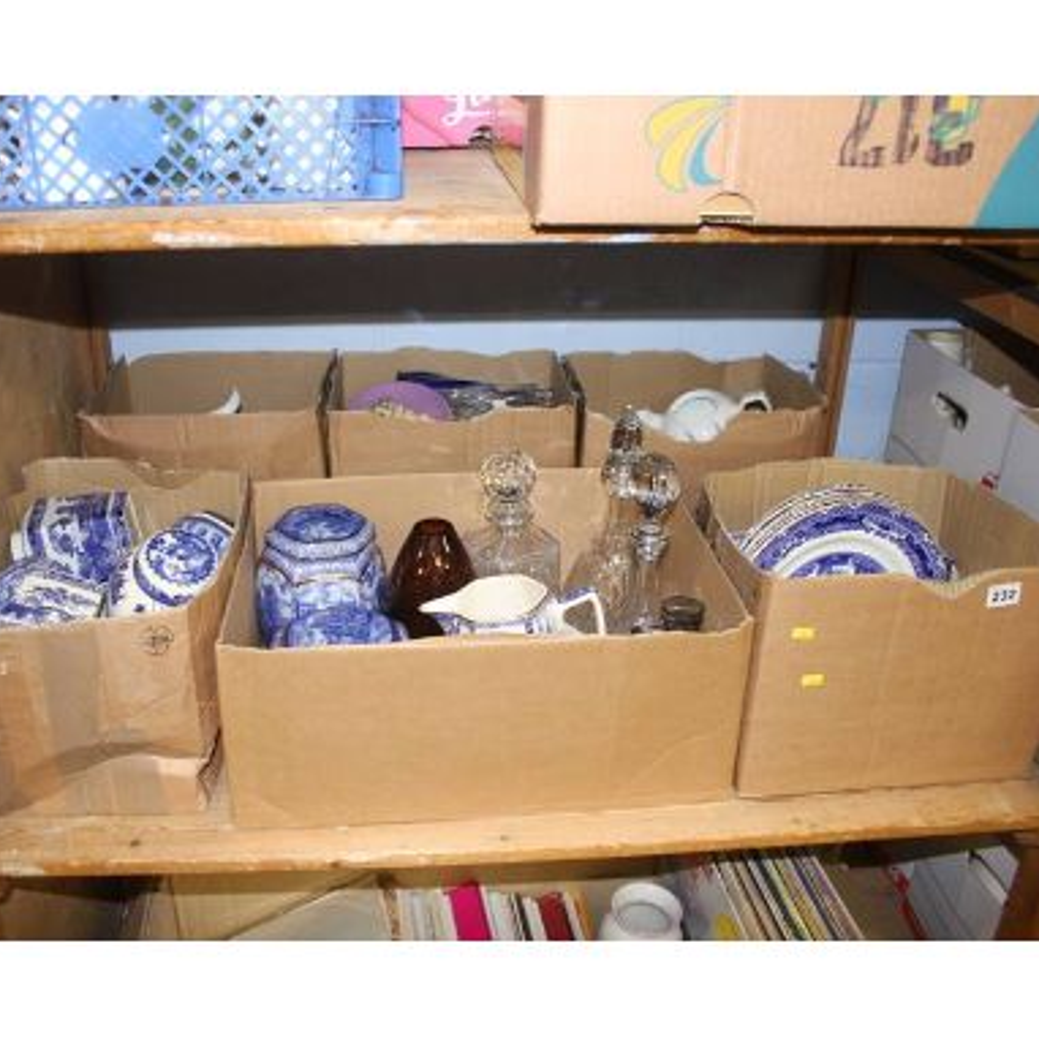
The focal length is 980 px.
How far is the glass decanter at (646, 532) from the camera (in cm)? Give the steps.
Endpoints: (653, 452), (641, 633)
Physical size: about 19.2 cm
Apparent size = sqrt((653 - 641)^2 + (633 - 452)^2) = 181 px
Distance from the camera = focal length * physical size / apparent size = 980 * 19.2 / 181 = 104.0 cm
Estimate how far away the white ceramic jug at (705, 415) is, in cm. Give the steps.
Endpoints: (658, 432), (763, 391)
Physical size: about 14.7 cm
Apparent size = sqrt((763 - 658)^2 + (432 - 391)^2) = 113 px
Distance from the camera = focal length * physical size / apparent size = 980 * 14.7 / 113 = 127.5 cm
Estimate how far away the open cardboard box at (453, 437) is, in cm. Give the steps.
Endpoints: (327, 414), (576, 404)
Physical size: about 30.0 cm
Apparent size = sqrt((576 - 327)^2 + (414 - 404)^2) = 249 px
Distance from the camera = focal length * physical size / apparent size = 980 * 30.0 / 249 = 118.1 cm
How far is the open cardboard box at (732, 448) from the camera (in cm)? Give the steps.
Endpoints: (578, 432), (827, 432)
Physical size: about 33.7 cm
Apparent size = 827 - 578 = 249 px
Distance from the camera = focal length * physical size / apparent size = 980 * 33.7 / 249 = 132.6 cm
